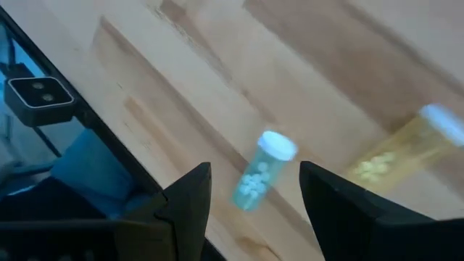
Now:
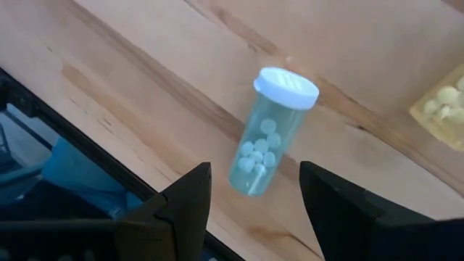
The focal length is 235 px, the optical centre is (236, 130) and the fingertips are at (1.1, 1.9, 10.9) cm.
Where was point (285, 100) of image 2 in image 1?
[275, 153]
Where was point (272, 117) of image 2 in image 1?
[266, 161]
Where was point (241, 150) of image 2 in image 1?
[243, 179]
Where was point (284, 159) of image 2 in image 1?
[271, 189]
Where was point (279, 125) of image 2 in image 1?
[269, 167]
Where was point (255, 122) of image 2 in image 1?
[255, 163]
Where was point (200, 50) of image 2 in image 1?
[228, 112]
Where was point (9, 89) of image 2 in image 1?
[78, 106]
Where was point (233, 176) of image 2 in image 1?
[234, 196]
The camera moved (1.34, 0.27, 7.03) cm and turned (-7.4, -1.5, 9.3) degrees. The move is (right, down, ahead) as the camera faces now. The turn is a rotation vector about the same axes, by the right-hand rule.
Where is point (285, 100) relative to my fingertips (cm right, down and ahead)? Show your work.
Same point in image 1: (275, 153)
Lens distortion: small
With the camera's turn undone = (275, 153) rotated by (7.4, 1.5, -9.3) degrees = (282, 116)
Parallax in y = 116 - 100 = 16 px
Pixels from centre = 116 - 130 = -14 px
Depth = (focal length * move down - pixels from centre * move ahead) / parallax = (235 * 0.27 - (-14) * 7.03) / 16 = (63.45 - (-98.42)) / 16 = 161.87 / 16 = 10.1 cm
Right of the camera = (x - centre x) * depth / focal length = (285 - 236) * 10.1 / 235 = 2.1 cm
Down from the camera = (y - centre y) * depth / focal length = (100 - 130) * 10.1 / 235 = -1.3 cm
From the fingertips = (right, down, depth) - fingertips = (2.1, -1.3, 10.1) - (1.1, 1.9, 10.9) = (1.0, -3.2, -0.8) cm
Would closing now pinch that exact spot? no
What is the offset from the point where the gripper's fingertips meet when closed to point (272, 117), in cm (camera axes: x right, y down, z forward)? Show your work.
Same point in image 1: (266, 161)
Lens distortion: small
With the camera's turn undone = (266, 161) rotated by (7.4, 1.5, -9.3) degrees = (274, 125)
Parallax in y = 125 - 117 = 8 px, too small to triangulate
Depth by eye: about 10.6 cm
Right of the camera = (x - centre x) * depth / focal length = (272 - 236) * 10.6 / 235 = 1.6 cm
Down from the camera = (y - centre y) * depth / focal length = (117 - 130) * 10.6 / 235 = -0.6 cm
From the fingertips = (right, down, depth) - fingertips = (1.6, -0.6, 10.6) - (1.1, 1.9, 10.9) = (0.5, -2.5, -0.3) cm
Would closing now pinch that exact spot? no
